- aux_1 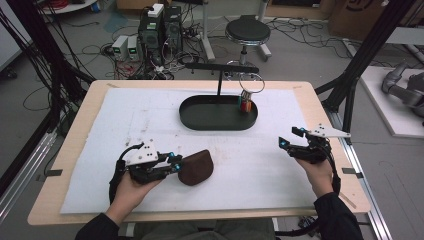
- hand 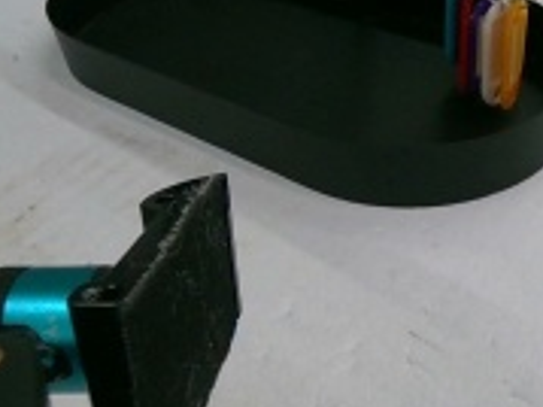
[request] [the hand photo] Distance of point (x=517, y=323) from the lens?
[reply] 20.6cm.
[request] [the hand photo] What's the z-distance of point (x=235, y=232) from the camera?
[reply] 26.2cm.
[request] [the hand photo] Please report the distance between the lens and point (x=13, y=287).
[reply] 9.0cm.
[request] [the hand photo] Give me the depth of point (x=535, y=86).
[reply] 30.9cm.
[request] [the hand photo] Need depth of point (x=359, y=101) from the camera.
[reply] 32.1cm.
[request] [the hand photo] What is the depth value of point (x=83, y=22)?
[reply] 41.9cm.
